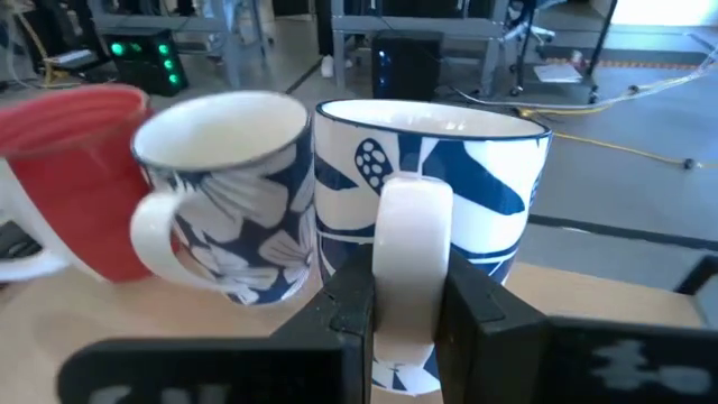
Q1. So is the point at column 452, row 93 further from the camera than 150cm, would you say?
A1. Yes.

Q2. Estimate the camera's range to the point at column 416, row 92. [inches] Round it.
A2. 104in.

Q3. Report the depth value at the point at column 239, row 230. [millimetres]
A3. 171mm.

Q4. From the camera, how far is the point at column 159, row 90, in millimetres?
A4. 3140mm.

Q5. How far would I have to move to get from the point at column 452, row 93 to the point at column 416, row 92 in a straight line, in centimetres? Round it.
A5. 29cm.

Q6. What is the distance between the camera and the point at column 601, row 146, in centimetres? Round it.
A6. 212cm.

